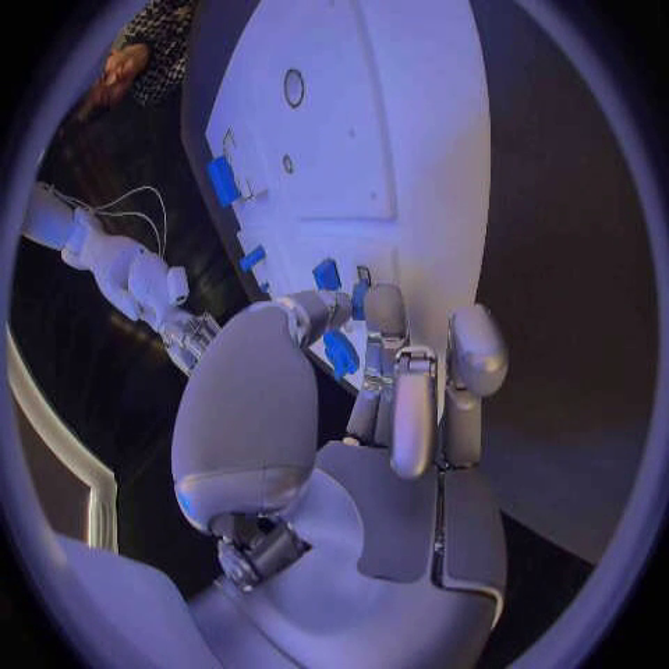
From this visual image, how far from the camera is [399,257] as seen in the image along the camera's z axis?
115 millimetres

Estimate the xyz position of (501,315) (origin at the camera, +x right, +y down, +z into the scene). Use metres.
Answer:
(0.095, -0.009, 0.084)

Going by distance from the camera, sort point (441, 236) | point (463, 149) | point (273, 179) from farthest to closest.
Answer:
point (273, 179) → point (441, 236) → point (463, 149)

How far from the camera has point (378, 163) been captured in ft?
0.279

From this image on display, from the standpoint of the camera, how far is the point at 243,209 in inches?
10.55

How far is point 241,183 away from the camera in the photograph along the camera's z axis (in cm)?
17.8

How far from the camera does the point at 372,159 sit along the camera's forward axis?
0.086 meters

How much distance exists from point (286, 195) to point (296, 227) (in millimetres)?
30

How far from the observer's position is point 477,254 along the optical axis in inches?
3.13

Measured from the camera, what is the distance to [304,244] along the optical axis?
0.186 metres

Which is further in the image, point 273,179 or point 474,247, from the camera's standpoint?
point 273,179

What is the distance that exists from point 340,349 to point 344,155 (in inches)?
6.84

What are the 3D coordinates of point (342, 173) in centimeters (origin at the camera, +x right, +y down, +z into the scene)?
(0.3, -8.2, 10.3)

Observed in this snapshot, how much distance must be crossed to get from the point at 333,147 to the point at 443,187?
6.9cm

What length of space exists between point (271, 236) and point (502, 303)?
0.827 feet

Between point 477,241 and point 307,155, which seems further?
point 307,155

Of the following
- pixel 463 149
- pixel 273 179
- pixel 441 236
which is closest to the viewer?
pixel 463 149

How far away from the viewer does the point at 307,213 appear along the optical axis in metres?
0.148

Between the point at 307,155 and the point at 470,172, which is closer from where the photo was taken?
the point at 470,172

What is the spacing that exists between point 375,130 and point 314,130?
4.7cm

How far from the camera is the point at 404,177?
0.085 m

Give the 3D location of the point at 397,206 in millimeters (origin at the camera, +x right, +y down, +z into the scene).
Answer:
(35, -60, 98)

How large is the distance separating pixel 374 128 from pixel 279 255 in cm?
19.2
